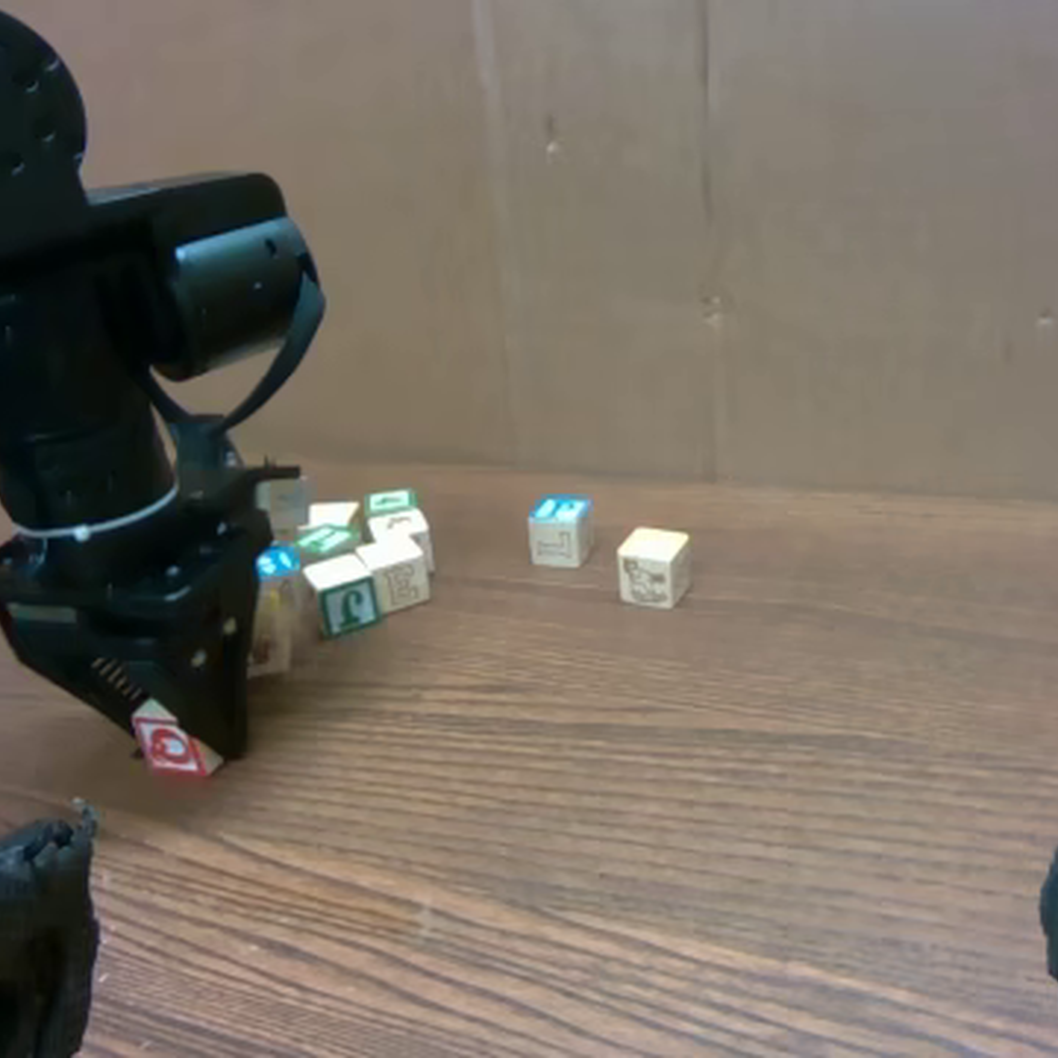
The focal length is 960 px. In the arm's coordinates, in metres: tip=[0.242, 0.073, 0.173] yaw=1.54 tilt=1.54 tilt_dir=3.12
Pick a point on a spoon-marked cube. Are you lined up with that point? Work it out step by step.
Spoon-marked cube: at (342, 586)
Where the gripper would land if lowered straight down: below the image
Offset right in the image ≈ -0.145 m
Offset up in the image ≈ 0.359 m
Image right, in the arm's axes = (cos(yaw), sin(yaw)) = (cos(1.54), sin(1.54)) = (0.031, 1.000)
Image up, in the arm's axes = (-sin(yaw), cos(yaw)) = (-1.000, 0.031)
Move = offset right × image right + offset up × image up = -0.145 × (0.031, 1.000) + 0.359 × (-1.000, 0.031) = (-0.363, -0.134) m
Target = tip + move = (0.242, 0.073) + (-0.363, -0.134) = (-0.121, -0.061) m
Distance to move = √((-0.363)² + (-0.134)²) = 0.387 m
Lined up (within 0.02 m)? 0.387 ≥ 0.02, so no
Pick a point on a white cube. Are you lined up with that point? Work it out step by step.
White cube: at (653, 553)
Where the gripper would land if lowered straight down: below the image
Offset right in the image ≈ 0.017 m
Offset up in the image ≈ 0.367 m
Image right, in the arm's axes = (cos(yaw), sin(yaw)) = (cos(1.54), sin(1.54)) = (0.031, 1.000)
Image up, in the arm's axes = (-sin(yaw), cos(yaw)) = (-1.000, 0.031)
Move = offset right × image right + offset up × image up = 0.017 × (0.031, 1.000) + 0.367 × (-1.000, 0.031) = (-0.366, 0.028) m
Target = tip + move = (0.242, 0.073) + (-0.366, 0.028) = (-0.124, 0.101) m
Distance to move = √((-0.366)² + 0.028²) = 0.367 m
Lined up (within 0.02 m)? 0.367 ≥ 0.02, so no
